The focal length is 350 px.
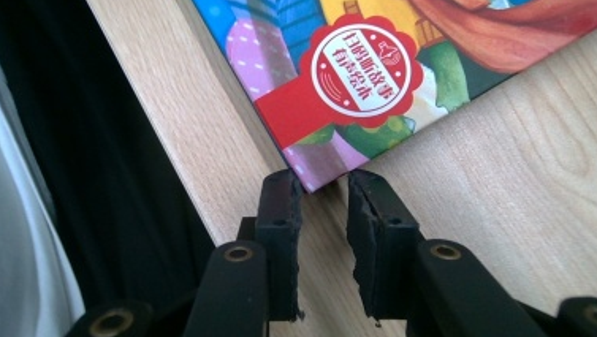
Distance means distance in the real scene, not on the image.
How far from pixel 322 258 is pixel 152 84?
8.3cm

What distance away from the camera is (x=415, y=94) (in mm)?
104

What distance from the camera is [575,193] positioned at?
4.51 inches

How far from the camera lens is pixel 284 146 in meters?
0.10

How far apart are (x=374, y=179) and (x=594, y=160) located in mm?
86

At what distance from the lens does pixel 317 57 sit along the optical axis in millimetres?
107

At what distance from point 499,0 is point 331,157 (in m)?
0.07

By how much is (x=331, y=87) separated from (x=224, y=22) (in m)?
0.04

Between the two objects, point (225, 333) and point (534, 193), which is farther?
point (534, 193)

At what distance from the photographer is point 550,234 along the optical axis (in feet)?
0.37

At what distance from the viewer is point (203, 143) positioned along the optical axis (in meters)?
0.12

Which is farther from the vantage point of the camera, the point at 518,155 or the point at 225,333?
the point at 518,155

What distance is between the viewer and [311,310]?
4.29 inches

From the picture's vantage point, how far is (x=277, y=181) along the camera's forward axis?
9.0 centimetres

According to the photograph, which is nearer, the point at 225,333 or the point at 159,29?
the point at 225,333

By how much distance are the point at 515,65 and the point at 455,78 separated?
0.061 feet

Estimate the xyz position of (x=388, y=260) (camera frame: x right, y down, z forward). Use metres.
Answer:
(0.018, 0.018, 0.068)

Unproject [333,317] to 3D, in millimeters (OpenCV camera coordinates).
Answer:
(11, 47, 109)

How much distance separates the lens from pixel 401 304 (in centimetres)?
7.1

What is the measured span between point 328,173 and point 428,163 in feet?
0.13

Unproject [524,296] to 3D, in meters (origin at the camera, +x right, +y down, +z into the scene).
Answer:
(0.073, 0.041, 0.110)
